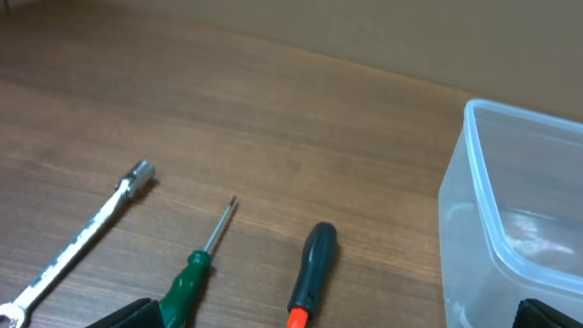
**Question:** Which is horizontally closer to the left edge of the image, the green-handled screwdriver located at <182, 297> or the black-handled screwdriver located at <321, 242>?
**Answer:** The green-handled screwdriver.

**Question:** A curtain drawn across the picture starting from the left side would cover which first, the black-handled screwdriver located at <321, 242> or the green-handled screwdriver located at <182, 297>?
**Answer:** The green-handled screwdriver.

